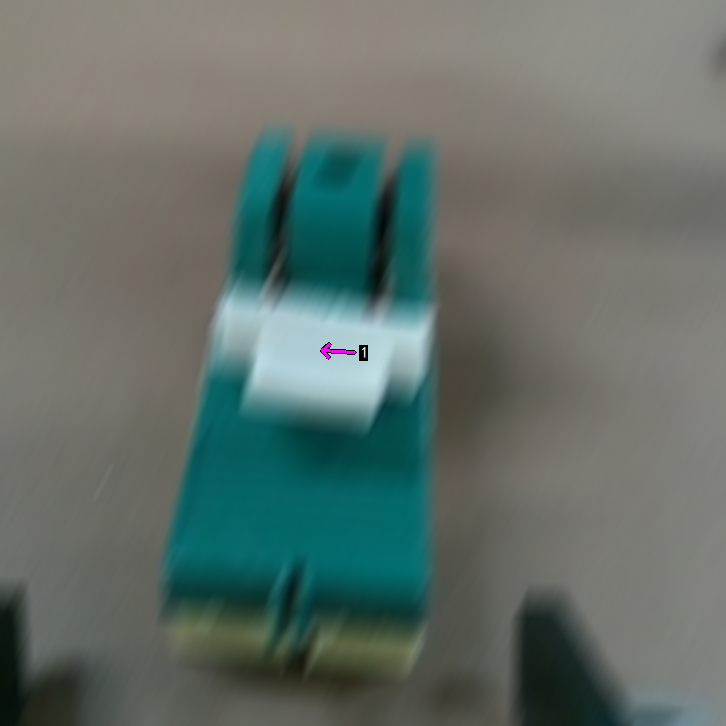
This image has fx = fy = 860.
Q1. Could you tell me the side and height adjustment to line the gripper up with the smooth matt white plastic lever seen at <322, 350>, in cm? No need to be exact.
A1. Depth aside, aligning with the smooth matt white plastic lever seen at <322, 350> needs a move of 1 centimeter to the right and 6 centimeters up.

